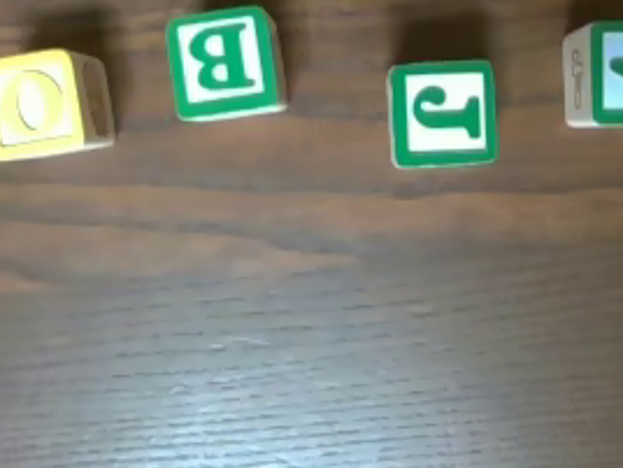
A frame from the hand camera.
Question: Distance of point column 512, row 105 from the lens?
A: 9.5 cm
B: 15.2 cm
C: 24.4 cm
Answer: C

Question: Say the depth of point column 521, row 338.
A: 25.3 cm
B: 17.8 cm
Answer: A

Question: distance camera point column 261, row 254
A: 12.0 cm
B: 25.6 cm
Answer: B

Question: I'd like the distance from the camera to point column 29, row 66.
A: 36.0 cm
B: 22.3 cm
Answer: B

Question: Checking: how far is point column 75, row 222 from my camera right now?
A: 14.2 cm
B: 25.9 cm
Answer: B

